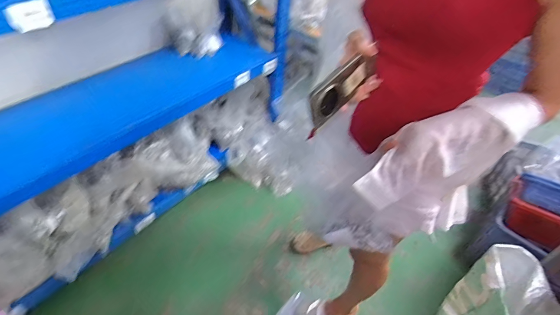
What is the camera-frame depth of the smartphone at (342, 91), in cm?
59.0
